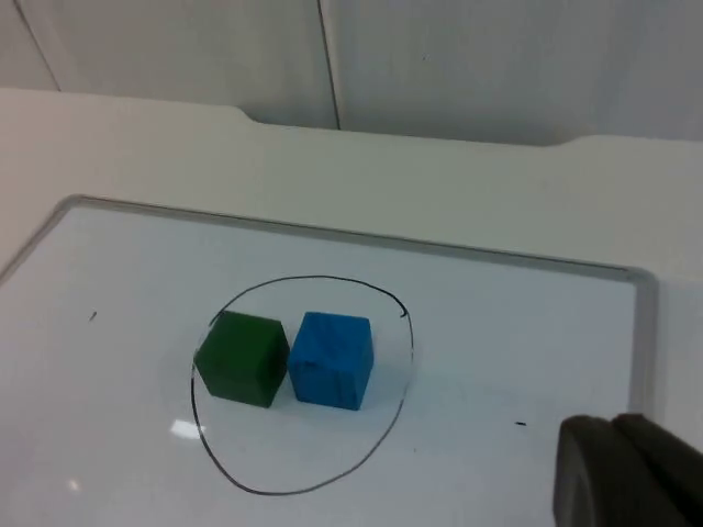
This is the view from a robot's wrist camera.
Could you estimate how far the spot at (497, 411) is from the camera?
Around 48.8 cm.
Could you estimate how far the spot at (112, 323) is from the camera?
Around 59.3 cm.
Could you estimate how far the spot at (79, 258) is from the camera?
Around 65.8 cm.
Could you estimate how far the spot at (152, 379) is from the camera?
Around 54.5 cm.
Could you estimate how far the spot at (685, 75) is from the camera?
Around 64.7 cm.
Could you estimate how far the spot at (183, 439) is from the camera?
Around 50.2 cm.
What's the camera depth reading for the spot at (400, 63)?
Depth: 73.1 cm.
